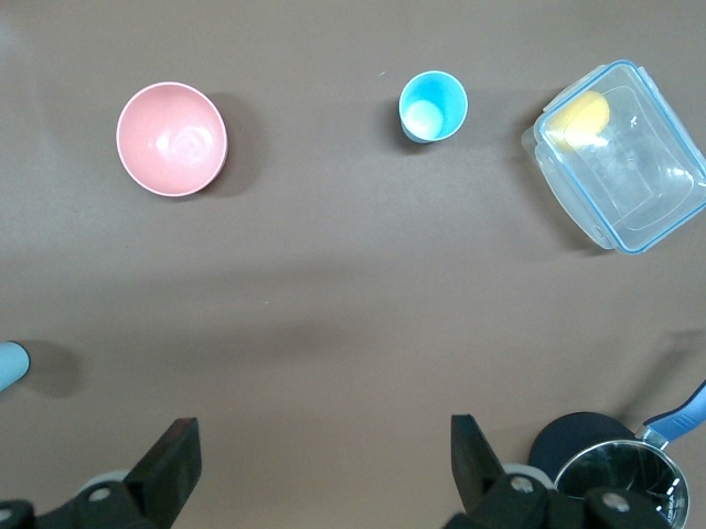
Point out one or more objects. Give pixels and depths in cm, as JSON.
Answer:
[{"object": "black pot", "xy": [626, 472], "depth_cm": 56.9}]

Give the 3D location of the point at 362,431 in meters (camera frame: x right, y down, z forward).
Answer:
(0.009, 0.237, 0.611)

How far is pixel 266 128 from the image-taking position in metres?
0.559

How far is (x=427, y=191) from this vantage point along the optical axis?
56.6 centimetres

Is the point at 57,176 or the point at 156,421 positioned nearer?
the point at 57,176

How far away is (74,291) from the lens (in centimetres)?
59.1

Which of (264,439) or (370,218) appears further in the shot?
(264,439)

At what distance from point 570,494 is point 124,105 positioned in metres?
0.784

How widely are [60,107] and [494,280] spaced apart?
24.58 inches

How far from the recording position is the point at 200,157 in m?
0.559

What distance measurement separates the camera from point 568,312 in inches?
22.99

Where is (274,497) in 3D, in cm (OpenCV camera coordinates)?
(-12.1, 34.3, 62.7)

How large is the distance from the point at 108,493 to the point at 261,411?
53.4 cm

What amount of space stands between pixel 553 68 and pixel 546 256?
24.2 cm

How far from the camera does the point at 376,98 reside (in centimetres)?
55.1

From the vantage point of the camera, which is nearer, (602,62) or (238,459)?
(602,62)

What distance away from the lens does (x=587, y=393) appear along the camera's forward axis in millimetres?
599

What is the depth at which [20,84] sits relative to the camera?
21.90 inches
